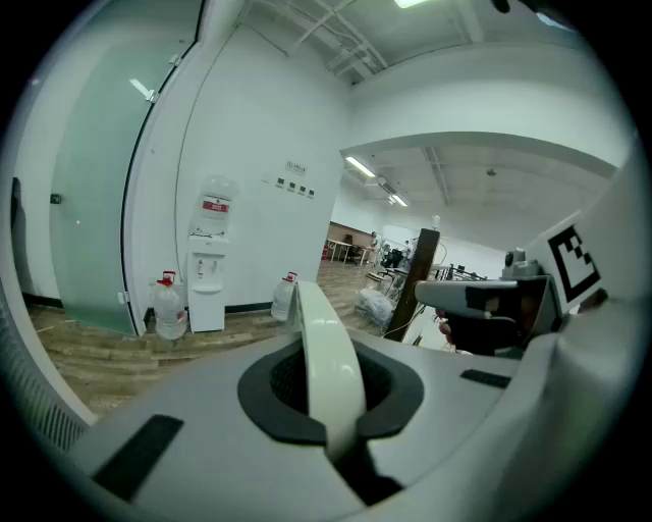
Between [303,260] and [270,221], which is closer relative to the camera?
[270,221]

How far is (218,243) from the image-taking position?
0.938m

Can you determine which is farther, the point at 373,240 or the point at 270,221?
the point at 373,240

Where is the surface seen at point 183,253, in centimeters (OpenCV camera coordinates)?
(-112.9, -3.9, 96.4)

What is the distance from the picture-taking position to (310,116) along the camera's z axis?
125.2cm

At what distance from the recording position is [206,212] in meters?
0.864

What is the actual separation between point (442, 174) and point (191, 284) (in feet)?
16.294

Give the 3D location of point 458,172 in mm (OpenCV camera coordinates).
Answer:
(3162, -2036, 2687)

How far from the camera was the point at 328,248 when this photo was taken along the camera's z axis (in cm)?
457.5

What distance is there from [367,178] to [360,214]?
3.926 ft

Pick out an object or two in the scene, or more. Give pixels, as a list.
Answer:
- pale band (324, 342)

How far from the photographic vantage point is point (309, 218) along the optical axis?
1.661 meters

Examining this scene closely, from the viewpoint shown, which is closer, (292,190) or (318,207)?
(292,190)

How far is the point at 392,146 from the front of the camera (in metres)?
1.244

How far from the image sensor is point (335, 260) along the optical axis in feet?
16.301

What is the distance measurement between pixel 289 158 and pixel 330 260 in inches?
150.17

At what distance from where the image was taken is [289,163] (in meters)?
1.321

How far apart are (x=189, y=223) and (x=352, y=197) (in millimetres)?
4423
